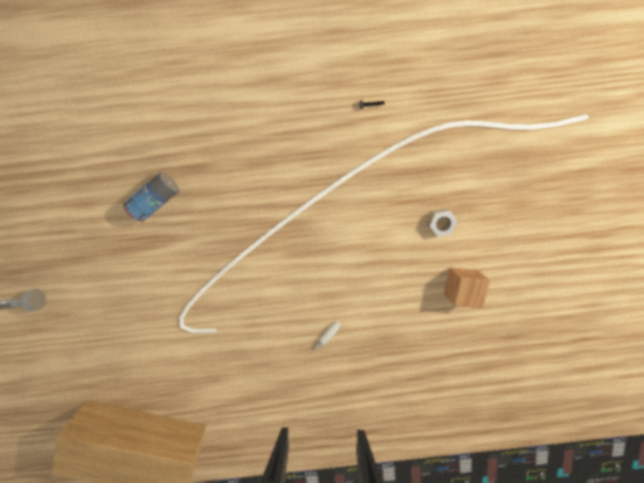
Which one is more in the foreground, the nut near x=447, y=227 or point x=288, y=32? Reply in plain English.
Depth-wise, of the nut near x=447, y=227 and point x=288, y=32, the nearer is point x=288, y=32.

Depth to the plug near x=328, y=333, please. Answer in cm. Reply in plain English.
The camera's distance to the plug near x=328, y=333 comes out to 41.9 cm.

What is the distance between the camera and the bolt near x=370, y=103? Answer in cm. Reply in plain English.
The bolt near x=370, y=103 has a depth from the camera of 35.2 cm.

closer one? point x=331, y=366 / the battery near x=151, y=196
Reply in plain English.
Between point x=331, y=366 and the battery near x=151, y=196, the one that comes first in depth is the battery near x=151, y=196.

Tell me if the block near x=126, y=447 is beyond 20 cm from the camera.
yes

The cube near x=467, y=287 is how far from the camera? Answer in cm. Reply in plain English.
The cube near x=467, y=287 lies at roughly 38.1 cm from the camera.

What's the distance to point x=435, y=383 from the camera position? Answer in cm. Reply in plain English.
The camera is separated from point x=435, y=383 by 45.4 cm.

